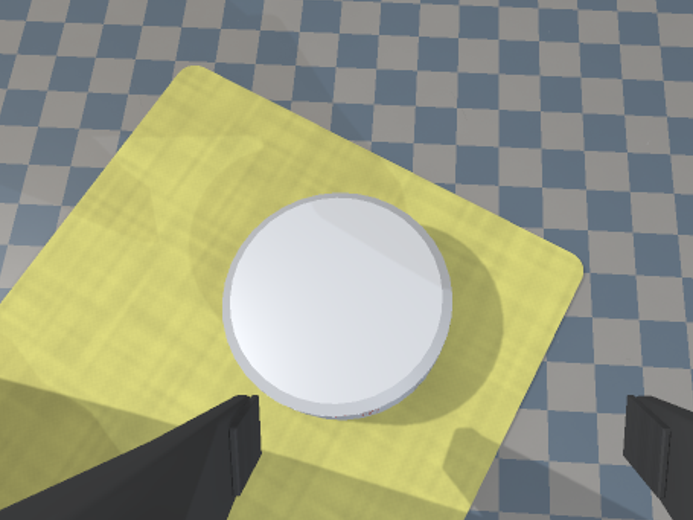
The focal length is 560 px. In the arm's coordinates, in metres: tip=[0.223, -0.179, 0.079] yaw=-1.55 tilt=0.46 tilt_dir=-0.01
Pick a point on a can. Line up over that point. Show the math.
Can: pixel (337, 305)
Where the gripper would land: (424, 432)
Gap right in the image ≈ -0.033 m
Gap up in the image ≈ 0.043 m
Image right, in the arm's axes = (cos(yaw), sin(yaw)) = (cos(-1.55), sin(-1.55)) = (0.021, -1.000)
Image up, in the arm's axes = (-sin(yaw), cos(yaw)) = (1.000, 0.021)
Move = gap right × image right + gap up × image up = -0.033 × (0.021, -1.000) + 0.043 × (1.000, 0.021) = (0.042, 0.034) m
Goal = tip + move = (0.223, -0.179) + (0.042, 0.034) = (0.265, -0.145) m
Length of the move = √(0.042² + 0.034²) = 0.054 m
Lined up before the move (within 0.02 m)? 0.054 ≥ 0.02, so no
